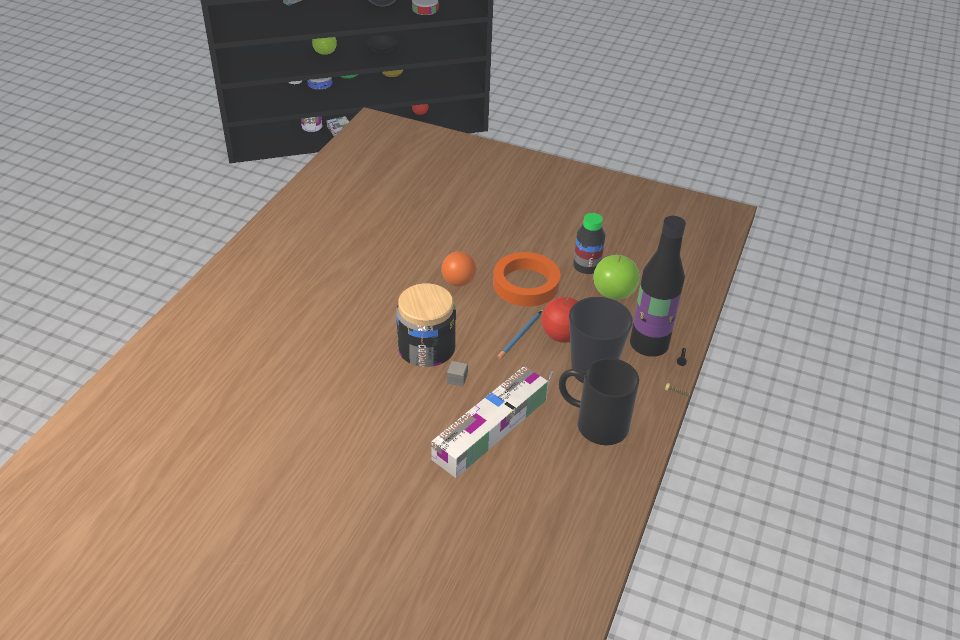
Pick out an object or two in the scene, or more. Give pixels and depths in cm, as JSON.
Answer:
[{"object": "cup", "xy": [597, 324], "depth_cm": 140.5}, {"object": "ball", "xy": [459, 268], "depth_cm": 151.0}]

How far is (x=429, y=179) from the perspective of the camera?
176.9 centimetres

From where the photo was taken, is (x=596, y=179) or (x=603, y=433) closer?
(x=603, y=433)

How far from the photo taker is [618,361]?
4.262ft

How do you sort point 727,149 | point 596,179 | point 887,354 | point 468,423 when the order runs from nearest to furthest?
1. point 468,423
2. point 596,179
3. point 887,354
4. point 727,149

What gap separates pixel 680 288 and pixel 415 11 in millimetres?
2043

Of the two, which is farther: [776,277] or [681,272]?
[776,277]

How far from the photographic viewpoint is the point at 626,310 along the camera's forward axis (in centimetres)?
136.1

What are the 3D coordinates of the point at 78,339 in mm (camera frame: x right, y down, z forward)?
(-1082, 53, 2575)

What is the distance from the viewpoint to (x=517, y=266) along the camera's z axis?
1.58 meters

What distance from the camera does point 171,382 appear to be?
137.7 cm

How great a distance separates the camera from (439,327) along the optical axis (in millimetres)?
1362

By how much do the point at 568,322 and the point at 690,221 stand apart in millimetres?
413

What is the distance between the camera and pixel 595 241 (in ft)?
5.04

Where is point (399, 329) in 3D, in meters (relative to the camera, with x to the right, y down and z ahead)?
(-0.117, 0.014, 1.386)

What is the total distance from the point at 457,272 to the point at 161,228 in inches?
67.88

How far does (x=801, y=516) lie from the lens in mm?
2220

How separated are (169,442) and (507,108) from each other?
2.48 meters
